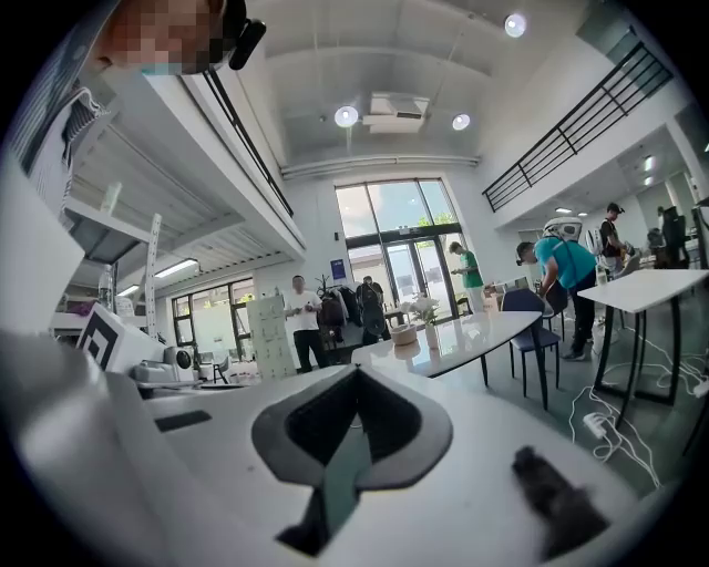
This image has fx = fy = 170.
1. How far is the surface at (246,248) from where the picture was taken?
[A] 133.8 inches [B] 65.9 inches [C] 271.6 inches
A
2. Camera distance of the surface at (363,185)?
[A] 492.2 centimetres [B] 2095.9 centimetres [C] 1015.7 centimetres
A
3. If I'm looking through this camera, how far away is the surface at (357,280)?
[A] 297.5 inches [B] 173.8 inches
B
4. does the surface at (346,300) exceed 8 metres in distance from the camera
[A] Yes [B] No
B
